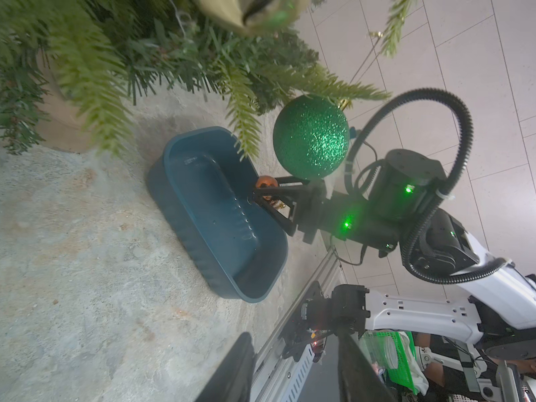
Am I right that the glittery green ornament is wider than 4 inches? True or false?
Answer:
False
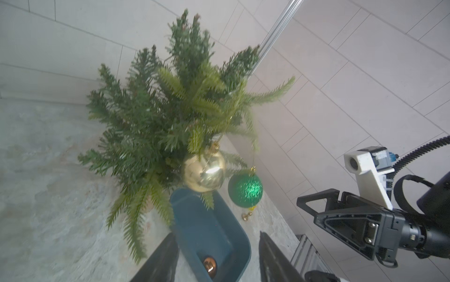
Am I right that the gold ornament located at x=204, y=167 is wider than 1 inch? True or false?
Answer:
True
